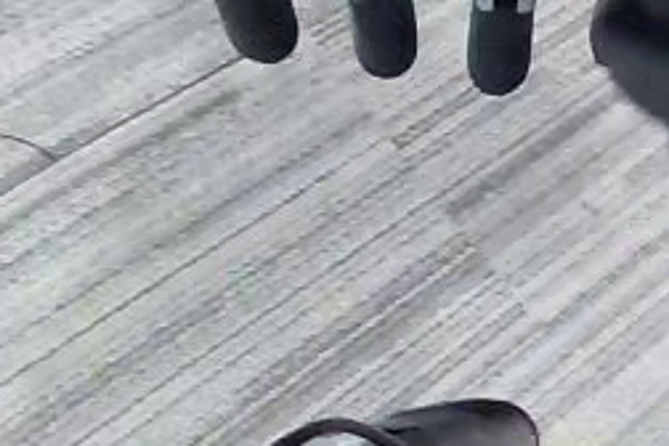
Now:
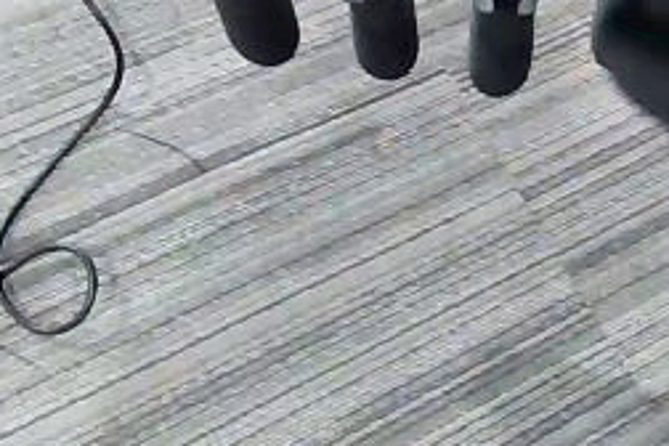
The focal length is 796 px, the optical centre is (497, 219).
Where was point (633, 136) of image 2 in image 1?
hidden
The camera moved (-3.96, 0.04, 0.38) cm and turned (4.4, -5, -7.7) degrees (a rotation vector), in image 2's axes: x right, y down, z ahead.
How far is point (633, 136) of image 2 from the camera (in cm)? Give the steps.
In image 1: hidden, so can't triangulate
Depth ≈ 63.8 cm
